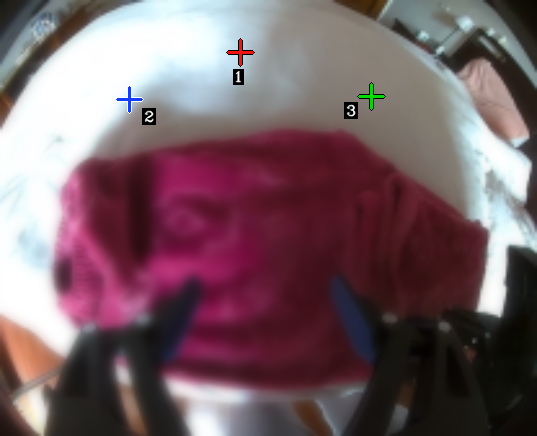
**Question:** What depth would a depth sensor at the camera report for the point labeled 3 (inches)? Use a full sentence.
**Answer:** The depth of the point labeled 3 is 10.0 inches.

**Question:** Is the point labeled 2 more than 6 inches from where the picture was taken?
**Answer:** Yes

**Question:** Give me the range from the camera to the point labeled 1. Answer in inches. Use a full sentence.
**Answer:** In camera coordinates, the point labeled 1 has a depth of 9.1 inches.

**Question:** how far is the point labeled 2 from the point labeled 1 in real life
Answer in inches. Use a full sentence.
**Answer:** The real-world distance between the point labeled 1 and the point labeled 2 is approximately 7.1 inches.

